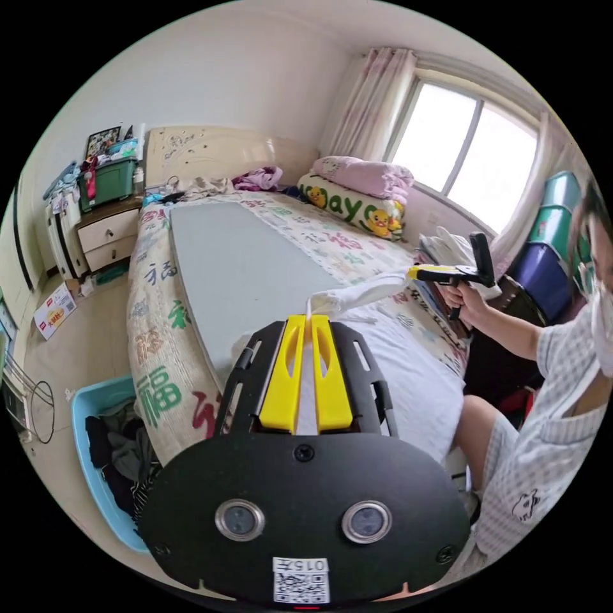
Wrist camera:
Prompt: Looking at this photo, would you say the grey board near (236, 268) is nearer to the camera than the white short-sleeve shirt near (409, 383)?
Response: no

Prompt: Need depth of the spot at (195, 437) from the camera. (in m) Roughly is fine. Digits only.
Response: 0.21

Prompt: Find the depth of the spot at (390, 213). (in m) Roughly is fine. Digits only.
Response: 1.10

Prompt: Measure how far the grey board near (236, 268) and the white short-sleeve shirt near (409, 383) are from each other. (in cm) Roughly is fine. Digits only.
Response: 55

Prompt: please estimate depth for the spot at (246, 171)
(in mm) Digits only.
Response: 1420

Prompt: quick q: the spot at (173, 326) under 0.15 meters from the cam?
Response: no

